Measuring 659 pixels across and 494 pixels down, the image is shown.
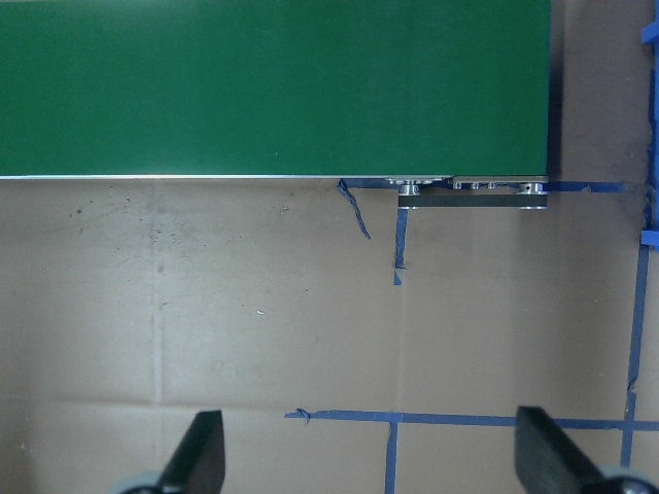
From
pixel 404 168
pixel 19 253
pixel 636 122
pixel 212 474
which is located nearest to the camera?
pixel 212 474

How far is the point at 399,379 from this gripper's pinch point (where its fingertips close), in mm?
342

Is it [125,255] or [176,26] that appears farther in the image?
[125,255]

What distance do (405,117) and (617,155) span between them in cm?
22.5

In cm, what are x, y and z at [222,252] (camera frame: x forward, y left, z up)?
(48.7, 11.0, -0.6)

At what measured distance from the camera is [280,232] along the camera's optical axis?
48.2cm

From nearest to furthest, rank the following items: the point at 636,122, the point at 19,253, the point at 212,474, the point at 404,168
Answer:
the point at 212,474
the point at 404,168
the point at 636,122
the point at 19,253

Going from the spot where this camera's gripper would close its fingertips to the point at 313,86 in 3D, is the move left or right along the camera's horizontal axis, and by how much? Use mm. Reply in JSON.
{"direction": "left", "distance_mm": 27}

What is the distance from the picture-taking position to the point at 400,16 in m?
0.392

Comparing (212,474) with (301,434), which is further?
(301,434)

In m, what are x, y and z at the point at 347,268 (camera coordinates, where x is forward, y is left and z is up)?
(0.482, -0.016, -0.021)

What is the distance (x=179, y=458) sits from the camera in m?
0.117

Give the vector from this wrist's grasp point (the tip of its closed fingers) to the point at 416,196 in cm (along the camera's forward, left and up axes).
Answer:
(26.6, -6.4, 10.3)

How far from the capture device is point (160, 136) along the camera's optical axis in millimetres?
408

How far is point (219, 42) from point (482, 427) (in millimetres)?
442

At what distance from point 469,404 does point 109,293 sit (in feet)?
1.267

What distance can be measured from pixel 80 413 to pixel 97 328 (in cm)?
9.4

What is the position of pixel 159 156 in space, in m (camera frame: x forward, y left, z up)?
(0.409, 0.147, 0.077)

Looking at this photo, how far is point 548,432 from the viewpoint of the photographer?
12.6 centimetres

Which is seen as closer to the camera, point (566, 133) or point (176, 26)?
point (176, 26)

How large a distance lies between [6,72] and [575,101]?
517mm

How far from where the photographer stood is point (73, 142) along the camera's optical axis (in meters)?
0.412

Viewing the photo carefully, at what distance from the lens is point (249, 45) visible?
400 mm

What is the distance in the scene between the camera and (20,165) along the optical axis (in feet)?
1.361

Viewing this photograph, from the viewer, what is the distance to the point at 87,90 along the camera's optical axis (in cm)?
40.8

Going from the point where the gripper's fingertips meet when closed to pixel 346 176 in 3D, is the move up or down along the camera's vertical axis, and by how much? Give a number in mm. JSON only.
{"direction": "up", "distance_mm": 117}

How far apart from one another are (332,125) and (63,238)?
1.003 feet
